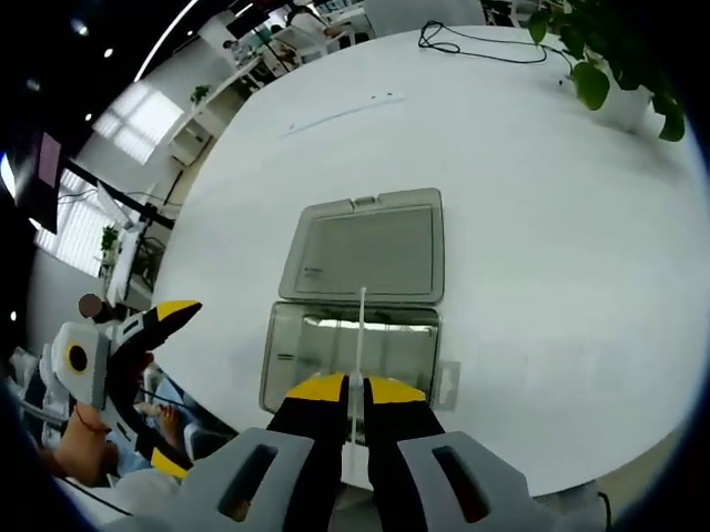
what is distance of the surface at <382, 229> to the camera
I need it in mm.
231
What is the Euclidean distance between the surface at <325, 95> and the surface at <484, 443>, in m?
0.686
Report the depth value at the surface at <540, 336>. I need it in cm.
15.3
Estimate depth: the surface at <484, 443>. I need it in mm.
141
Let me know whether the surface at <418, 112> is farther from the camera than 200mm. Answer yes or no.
yes
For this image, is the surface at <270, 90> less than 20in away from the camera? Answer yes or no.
no
